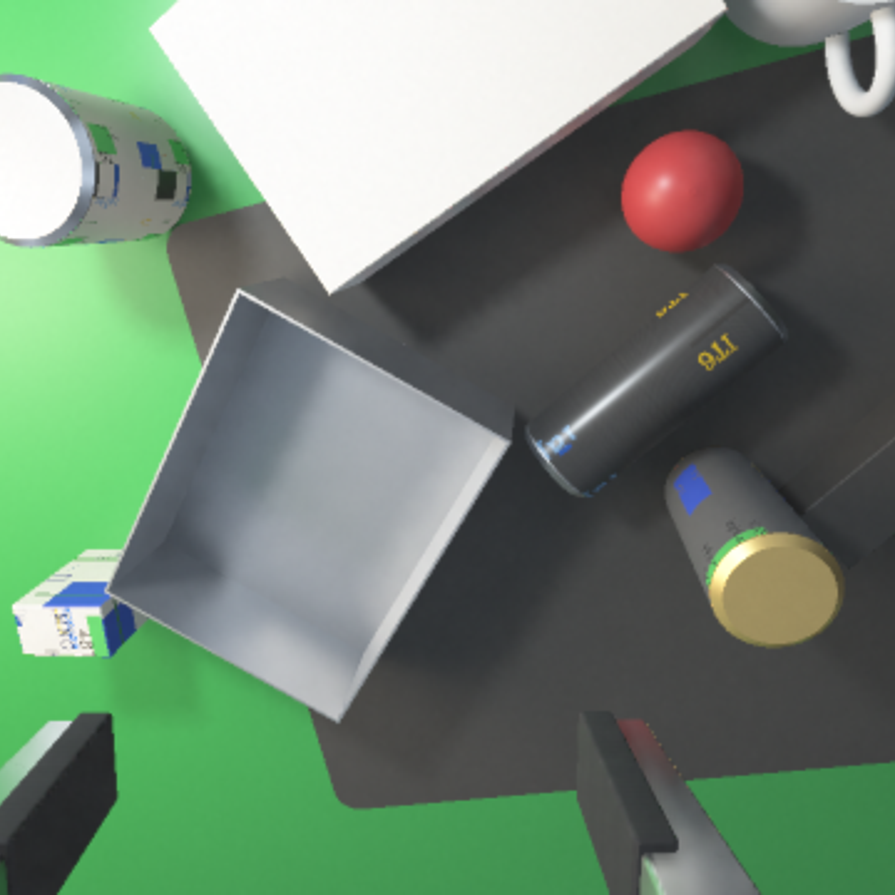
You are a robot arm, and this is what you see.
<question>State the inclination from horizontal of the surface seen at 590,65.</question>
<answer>0 degrees</answer>
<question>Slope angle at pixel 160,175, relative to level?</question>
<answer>90 degrees</answer>
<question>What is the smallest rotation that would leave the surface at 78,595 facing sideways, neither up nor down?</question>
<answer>2 degrees</answer>
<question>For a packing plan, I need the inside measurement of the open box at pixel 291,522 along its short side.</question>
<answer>15 centimeters</answer>
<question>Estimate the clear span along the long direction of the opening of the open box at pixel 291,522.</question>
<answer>19 centimeters</answer>
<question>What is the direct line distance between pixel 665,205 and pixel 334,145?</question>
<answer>16 centimeters</answer>
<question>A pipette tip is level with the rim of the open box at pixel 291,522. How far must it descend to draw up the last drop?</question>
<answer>7 centimeters</answer>
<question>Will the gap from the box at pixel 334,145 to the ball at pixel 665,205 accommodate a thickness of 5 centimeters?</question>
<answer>no</answer>
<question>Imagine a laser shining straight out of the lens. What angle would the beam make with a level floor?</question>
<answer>72 degrees</answer>
